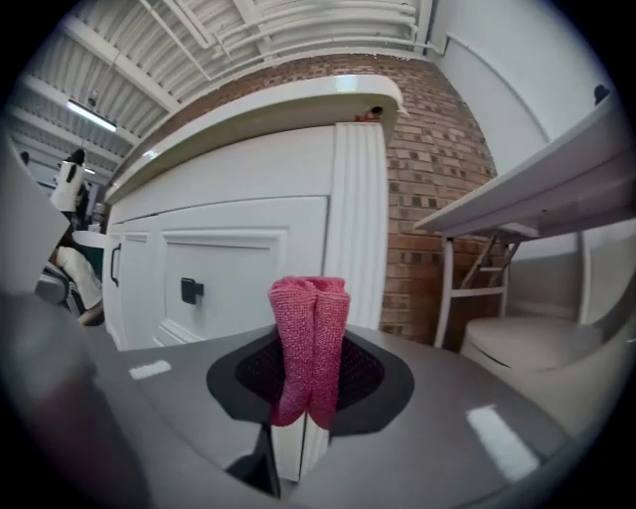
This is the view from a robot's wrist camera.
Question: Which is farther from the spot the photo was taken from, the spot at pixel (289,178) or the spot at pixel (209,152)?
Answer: spot at pixel (209,152)

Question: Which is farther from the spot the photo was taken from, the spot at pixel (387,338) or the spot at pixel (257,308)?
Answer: spot at pixel (257,308)

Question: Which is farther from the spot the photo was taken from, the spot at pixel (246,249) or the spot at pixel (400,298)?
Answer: spot at pixel (400,298)

